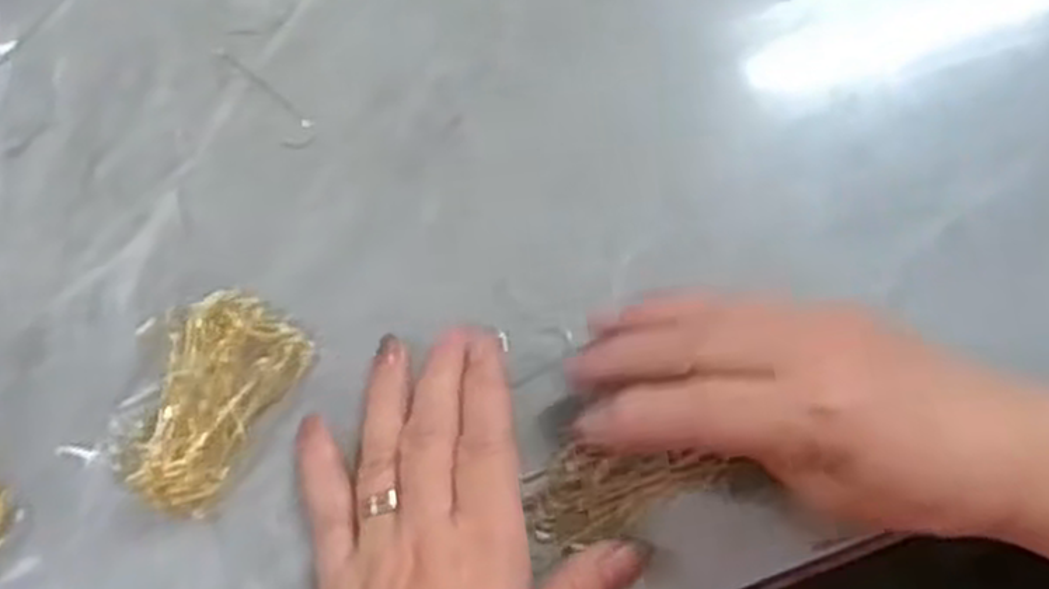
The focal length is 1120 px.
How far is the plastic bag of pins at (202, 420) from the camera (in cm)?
39.3
